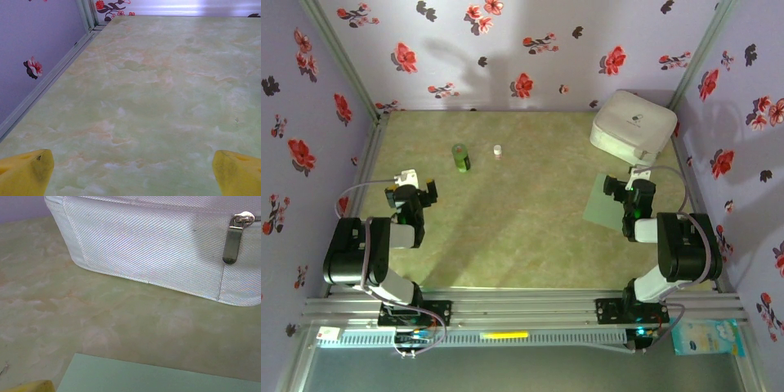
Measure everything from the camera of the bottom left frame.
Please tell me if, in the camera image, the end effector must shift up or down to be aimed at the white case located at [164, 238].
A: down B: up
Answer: B
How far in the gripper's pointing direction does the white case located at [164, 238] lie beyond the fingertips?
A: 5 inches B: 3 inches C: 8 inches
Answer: A
